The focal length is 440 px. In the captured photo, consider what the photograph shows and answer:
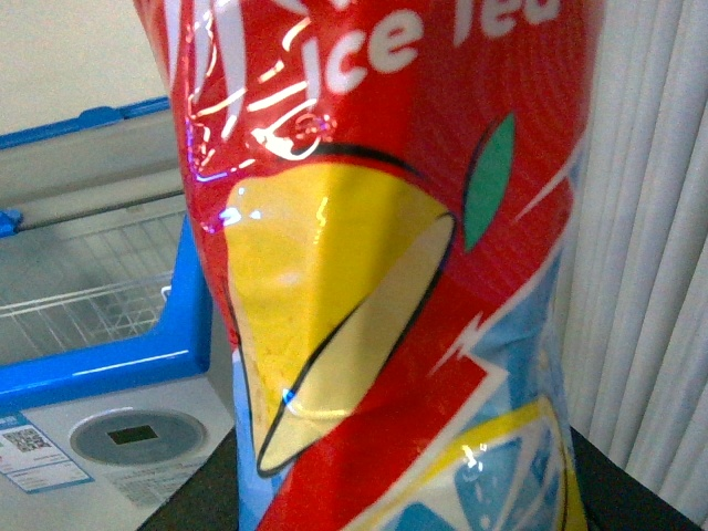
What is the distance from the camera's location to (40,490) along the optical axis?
402mm

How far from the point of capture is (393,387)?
0.061 meters

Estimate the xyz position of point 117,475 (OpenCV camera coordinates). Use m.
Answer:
(-0.219, 0.189, 0.403)

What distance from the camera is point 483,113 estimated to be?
0.061 metres

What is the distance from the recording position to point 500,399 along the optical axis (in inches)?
2.45

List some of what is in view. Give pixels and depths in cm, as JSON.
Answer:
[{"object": "upright drink", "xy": [377, 277], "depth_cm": 6.0}]

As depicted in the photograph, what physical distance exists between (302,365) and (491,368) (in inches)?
1.06

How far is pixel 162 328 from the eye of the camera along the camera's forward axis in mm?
349

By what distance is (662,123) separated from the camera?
0.370 m

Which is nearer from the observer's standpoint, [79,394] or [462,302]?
[462,302]

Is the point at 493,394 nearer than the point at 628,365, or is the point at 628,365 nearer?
the point at 493,394

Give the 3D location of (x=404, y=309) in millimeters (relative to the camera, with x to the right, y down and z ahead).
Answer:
(7, 5, 61)

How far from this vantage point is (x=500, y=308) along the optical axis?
6.5 cm

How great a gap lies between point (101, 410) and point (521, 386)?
1.241ft

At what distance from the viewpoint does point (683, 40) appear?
0.332 meters

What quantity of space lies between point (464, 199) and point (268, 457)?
4.6 centimetres

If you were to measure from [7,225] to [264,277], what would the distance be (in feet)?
2.978
